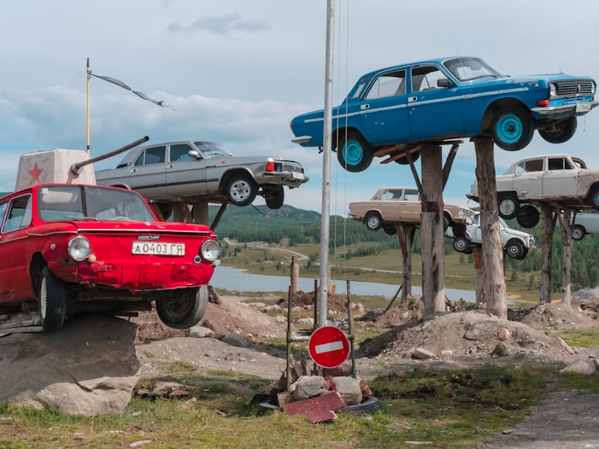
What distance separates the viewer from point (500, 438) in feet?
25.0

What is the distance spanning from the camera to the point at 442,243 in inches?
666

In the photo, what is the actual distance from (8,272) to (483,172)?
387 inches

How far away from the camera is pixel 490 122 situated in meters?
15.0

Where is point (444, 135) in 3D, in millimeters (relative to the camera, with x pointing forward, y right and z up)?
(15673, 2902, 1785)

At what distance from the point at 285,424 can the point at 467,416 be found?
2165mm

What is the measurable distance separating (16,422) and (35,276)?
1669 mm

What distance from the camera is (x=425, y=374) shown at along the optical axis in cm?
1194

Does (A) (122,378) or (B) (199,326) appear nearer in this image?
(A) (122,378)

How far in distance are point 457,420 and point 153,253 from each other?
3855 millimetres

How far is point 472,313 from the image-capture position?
51.8ft

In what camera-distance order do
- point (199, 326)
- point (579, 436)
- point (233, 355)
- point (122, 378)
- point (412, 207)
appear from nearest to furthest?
1. point (579, 436)
2. point (122, 378)
3. point (233, 355)
4. point (199, 326)
5. point (412, 207)

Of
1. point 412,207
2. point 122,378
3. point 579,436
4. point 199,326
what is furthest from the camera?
point 412,207

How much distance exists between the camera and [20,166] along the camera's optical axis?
1292cm

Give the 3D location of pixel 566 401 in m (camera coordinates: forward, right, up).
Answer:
(9.67, 3.32, -2.20)

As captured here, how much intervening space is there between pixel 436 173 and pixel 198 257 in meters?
8.92

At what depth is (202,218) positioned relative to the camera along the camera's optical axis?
64.9ft

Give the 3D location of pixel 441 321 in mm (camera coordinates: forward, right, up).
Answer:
(15536, 2808, -1920)

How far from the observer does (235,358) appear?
1476 cm

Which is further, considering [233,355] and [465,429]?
[233,355]

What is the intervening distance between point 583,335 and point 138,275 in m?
14.5

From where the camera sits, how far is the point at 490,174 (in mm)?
16130

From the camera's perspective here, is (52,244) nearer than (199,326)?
Yes
